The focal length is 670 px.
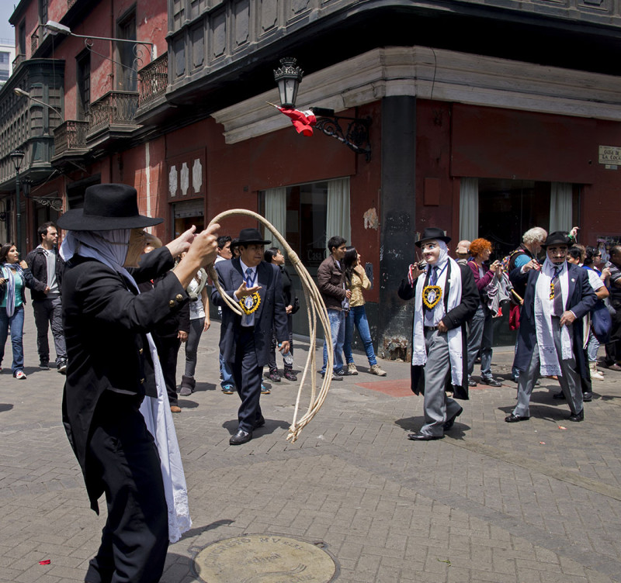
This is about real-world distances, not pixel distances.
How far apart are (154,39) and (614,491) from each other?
16413mm

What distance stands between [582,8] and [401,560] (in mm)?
10024

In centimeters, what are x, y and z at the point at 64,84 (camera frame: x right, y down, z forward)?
(-957, -804, 2598)

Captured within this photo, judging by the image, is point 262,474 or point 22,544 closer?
point 22,544

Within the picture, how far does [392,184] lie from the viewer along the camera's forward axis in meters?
10.4

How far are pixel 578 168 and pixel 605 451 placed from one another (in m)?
7.35

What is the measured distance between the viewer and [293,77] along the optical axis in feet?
32.7

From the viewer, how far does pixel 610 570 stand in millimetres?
3613

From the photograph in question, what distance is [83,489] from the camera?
15.4 feet

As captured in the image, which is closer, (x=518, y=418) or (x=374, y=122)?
(x=518, y=418)

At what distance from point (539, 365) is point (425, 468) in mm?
2203

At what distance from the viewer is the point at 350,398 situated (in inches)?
311

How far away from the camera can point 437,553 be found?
148 inches

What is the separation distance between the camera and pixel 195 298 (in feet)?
24.9

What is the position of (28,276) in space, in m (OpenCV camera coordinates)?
(-3.84, -0.21, 9.11)

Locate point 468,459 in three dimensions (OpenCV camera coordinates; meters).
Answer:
(1.31, 1.39, 5.54)

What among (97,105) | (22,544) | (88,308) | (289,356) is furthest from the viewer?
(97,105)

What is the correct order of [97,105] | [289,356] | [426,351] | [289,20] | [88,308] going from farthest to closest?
[97,105], [289,20], [289,356], [426,351], [88,308]

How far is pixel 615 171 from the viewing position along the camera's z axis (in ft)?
40.2

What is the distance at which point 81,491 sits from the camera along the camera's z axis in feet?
15.4

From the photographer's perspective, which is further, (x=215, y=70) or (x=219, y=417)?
(x=215, y=70)

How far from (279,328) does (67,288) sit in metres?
3.88

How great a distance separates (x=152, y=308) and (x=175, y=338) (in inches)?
178
